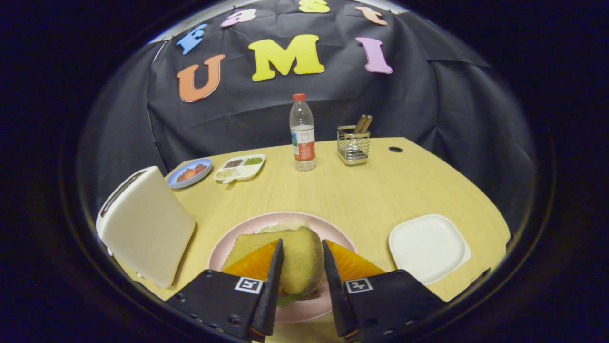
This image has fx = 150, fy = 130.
<question>What distance is the bread at (300, 259) from the camera at? Use a full sentence.</question>
<answer>The bread at (300, 259) lies at roughly 0.117 metres from the camera.</answer>
<question>what is the distance from camera to the wooden table at (342, 190) minus the distance to the pink plate at (333, 233)
Use a full sentence.</question>
<answer>Behind the pink plate at (333, 233), at a greater camera distance, sits the wooden table at (342, 190), by 0.128 metres.</answer>
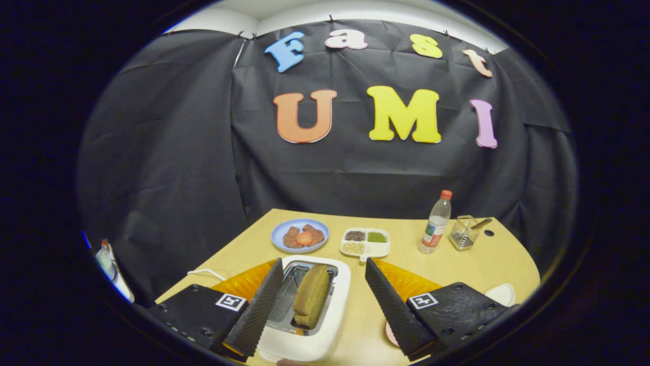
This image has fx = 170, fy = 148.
<question>What distance is the white divided tray at (365, 242) from the camera at? Use a full sentence.</question>
<answer>The white divided tray at (365, 242) lies at roughly 0.507 metres from the camera.</answer>
<question>what is the distance from camera to pixel (355, 224) minus the distance to the white toaster at (336, 309)
Use a full sentence.</question>
<answer>Behind the white toaster at (336, 309), at a greater camera distance, sits pixel (355, 224), by 0.514 metres.</answer>
